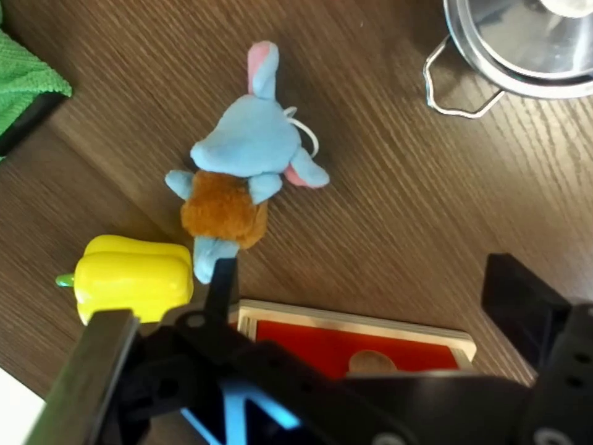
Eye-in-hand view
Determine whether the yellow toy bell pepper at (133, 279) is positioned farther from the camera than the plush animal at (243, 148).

Yes.

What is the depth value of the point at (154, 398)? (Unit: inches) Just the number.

4.4

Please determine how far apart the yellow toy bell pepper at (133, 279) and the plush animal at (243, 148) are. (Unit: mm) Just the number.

90

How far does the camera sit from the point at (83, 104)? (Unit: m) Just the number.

0.228

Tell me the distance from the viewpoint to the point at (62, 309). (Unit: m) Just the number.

0.284

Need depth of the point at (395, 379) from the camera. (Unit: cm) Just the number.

9.6

